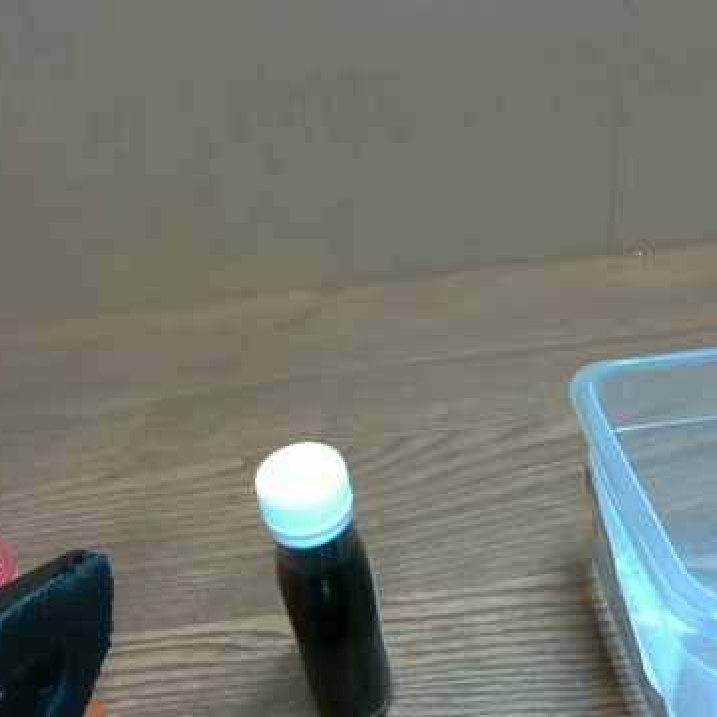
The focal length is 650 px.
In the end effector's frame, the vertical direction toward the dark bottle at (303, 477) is down.
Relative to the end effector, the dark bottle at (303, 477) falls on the left.
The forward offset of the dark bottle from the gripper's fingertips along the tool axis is 3.9 inches.
